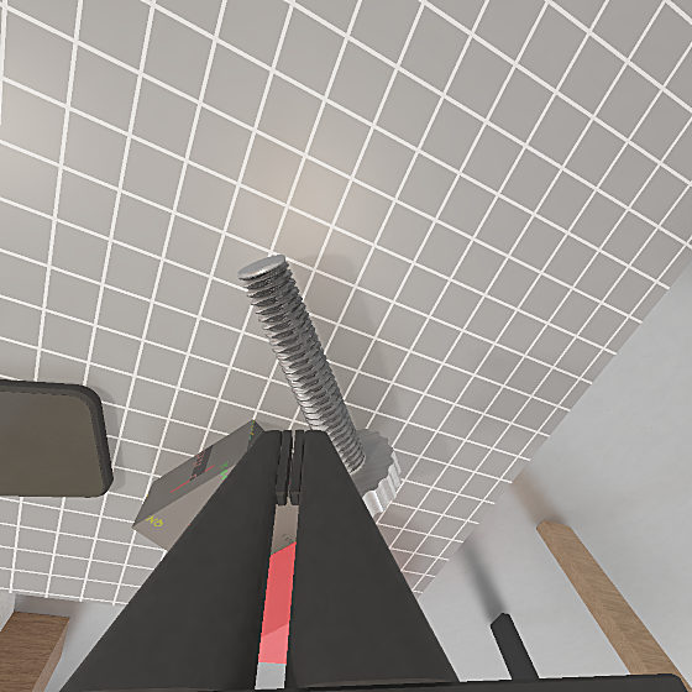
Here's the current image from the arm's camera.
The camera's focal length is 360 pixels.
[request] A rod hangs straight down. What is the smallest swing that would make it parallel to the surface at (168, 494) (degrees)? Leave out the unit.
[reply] 0
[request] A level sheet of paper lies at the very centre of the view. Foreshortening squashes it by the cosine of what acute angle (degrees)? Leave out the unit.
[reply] 27
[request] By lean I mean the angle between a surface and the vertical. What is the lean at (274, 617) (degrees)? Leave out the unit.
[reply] 14
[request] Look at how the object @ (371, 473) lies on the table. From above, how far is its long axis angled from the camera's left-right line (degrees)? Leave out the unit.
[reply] 72
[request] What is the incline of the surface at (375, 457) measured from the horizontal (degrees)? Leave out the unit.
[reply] 90
